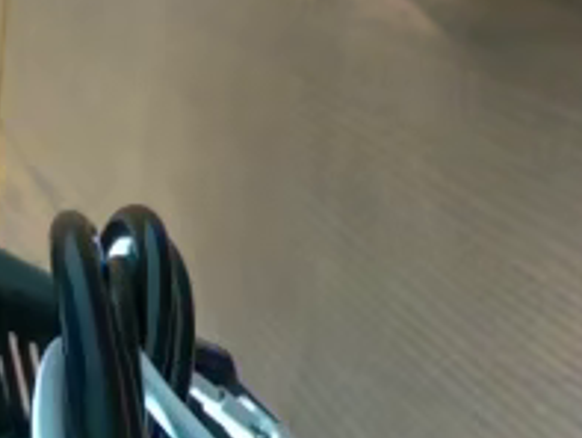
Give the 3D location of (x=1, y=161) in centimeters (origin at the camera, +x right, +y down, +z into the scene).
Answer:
(-25.6, -5.1, 82.1)

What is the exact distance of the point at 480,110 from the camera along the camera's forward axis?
10.89 inches

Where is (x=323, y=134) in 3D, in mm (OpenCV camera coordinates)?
(10, -30, 348)

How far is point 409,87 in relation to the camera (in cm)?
30.4

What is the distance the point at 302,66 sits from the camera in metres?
0.360

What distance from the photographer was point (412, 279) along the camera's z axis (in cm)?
30.3

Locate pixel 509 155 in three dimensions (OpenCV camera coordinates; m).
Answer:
(0.055, -0.017, 0.266)

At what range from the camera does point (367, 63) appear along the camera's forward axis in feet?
1.062

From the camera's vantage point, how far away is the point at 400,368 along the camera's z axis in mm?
308

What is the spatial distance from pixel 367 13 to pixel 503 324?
114 millimetres

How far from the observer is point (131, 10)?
525 millimetres

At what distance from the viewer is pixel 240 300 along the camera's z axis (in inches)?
15.93

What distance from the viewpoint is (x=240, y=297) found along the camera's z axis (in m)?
0.405
